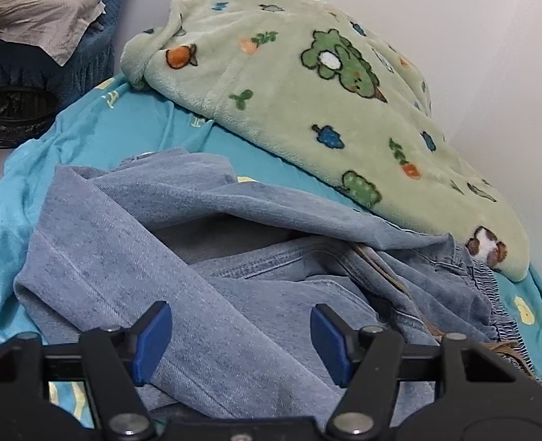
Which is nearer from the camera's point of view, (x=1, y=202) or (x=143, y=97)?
(x=1, y=202)

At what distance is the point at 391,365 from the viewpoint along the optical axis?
8.1 centimetres

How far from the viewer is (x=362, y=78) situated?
711 mm

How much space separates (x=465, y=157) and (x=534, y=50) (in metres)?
0.47

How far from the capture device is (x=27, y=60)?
0.72 meters

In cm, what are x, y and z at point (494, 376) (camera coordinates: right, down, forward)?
(5.4, 3.7, 7.4)

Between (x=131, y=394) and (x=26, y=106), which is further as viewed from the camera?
(x=26, y=106)

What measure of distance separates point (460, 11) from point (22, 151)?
53.10 inches

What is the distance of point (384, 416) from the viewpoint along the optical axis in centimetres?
6.3

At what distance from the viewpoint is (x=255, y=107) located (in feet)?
2.01

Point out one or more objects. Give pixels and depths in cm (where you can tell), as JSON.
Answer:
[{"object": "green fleece blanket", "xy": [315, 97], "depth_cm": 64.8}, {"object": "black bin", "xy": [11, 117]}]

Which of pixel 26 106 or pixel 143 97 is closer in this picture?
pixel 143 97

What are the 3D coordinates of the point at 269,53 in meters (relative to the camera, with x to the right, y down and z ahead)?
(0.000, -0.306, 0.652)

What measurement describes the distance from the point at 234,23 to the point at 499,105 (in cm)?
93.9

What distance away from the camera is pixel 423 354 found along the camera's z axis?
0.09 metres

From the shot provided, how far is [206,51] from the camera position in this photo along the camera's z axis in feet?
2.06

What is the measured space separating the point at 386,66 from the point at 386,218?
40.9 centimetres

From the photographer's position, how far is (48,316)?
0.679 ft
